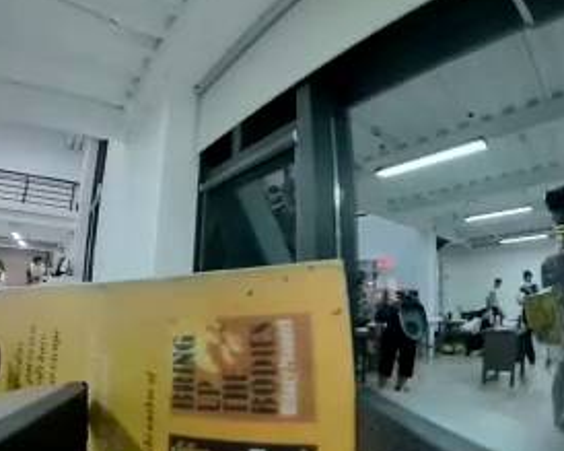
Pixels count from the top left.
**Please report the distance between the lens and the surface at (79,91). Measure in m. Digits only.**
2.13

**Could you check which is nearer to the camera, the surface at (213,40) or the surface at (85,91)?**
surface at (213,40)

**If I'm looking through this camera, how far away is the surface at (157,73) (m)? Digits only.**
2.00

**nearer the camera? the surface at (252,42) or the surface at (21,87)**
surface at (252,42)

